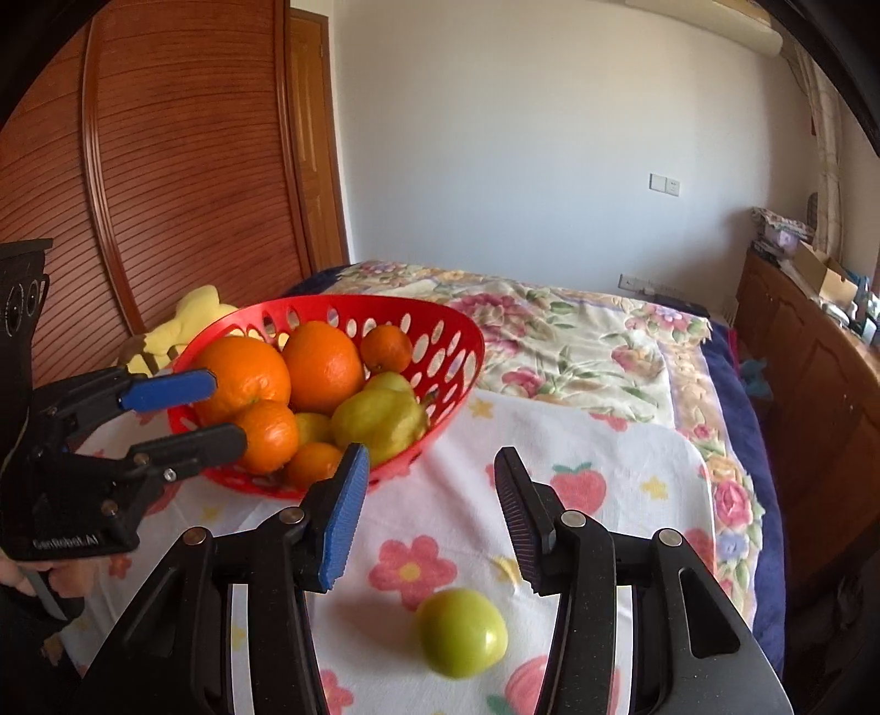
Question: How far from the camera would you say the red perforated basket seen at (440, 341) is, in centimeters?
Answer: 28.5 cm.

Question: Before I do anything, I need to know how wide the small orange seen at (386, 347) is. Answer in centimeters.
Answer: 4.6 cm.

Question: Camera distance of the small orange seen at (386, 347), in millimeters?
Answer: 281 mm.

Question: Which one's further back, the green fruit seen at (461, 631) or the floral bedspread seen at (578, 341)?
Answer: The floral bedspread.

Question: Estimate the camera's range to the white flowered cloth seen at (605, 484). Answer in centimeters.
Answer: 23.4 cm.

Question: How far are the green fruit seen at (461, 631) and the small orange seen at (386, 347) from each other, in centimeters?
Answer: 21.8 cm.

